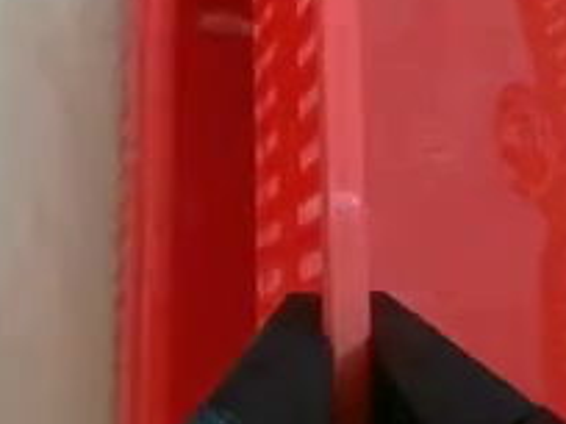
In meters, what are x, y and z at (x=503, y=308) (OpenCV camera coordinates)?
(0.043, 0.019, 0.181)

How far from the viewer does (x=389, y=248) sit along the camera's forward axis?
0.17 metres

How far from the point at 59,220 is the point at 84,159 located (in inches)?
0.63

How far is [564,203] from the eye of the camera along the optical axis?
18.9 cm

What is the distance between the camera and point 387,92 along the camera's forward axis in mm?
181

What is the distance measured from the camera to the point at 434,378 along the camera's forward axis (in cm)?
8.1

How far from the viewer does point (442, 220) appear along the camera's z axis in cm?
18.0

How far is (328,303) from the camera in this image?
9.5 cm

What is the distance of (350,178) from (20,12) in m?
0.14

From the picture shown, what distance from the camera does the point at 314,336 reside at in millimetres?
91

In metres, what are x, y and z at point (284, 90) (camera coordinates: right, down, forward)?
(0.000, -0.017, 0.125)

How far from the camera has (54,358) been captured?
0.666 ft

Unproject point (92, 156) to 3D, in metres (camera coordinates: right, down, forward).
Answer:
(-0.046, -0.013, 0.214)

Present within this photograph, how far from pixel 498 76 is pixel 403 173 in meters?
0.03

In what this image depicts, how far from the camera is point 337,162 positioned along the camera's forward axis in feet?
0.33
